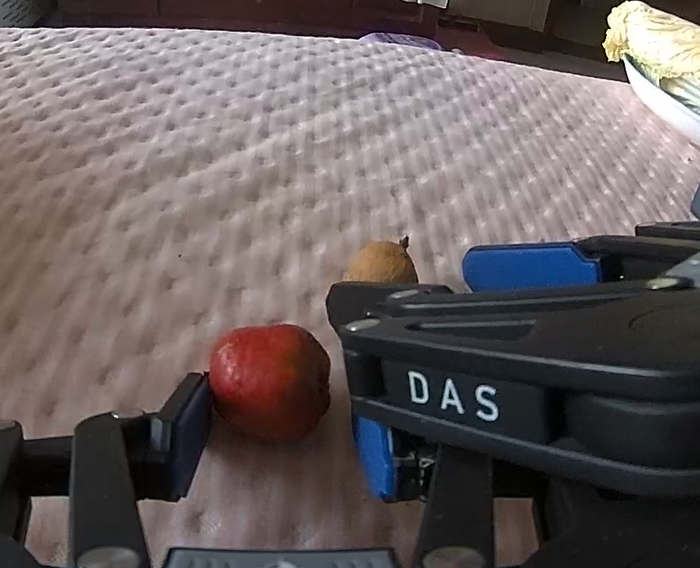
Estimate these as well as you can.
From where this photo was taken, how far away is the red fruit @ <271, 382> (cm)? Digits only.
14.2

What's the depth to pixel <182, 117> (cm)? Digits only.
30.0

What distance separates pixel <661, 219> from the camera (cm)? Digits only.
30.1

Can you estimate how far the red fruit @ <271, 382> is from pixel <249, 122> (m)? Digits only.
0.203

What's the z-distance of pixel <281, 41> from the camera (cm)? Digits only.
40.7

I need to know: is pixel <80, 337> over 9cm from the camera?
yes

